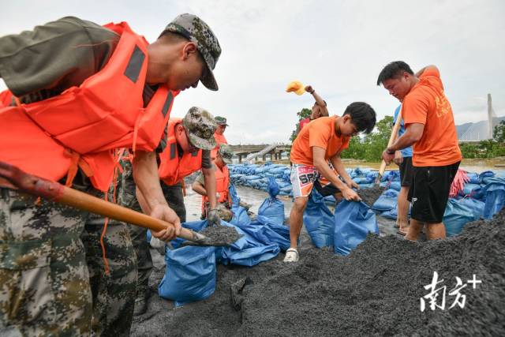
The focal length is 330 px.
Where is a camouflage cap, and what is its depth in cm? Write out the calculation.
Pixel: (201, 43)
Endpoints: (183, 14), (218, 88)
Span in pixels = sqrt((218 - 183)^2 + (88 - 14)^2) = 82 px
Real span ≈ 29.0 cm
Distance from the camera = focal length * real span / span in pixels = 330 * 29.0 / 82 = 116.7 cm
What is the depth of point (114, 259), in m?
1.260
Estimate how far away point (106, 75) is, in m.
0.995
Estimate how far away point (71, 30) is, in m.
0.954
